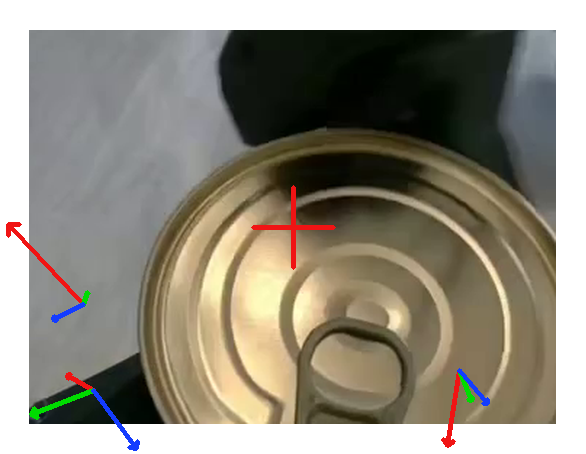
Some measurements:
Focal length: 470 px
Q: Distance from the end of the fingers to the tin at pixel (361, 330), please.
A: about 3.0cm
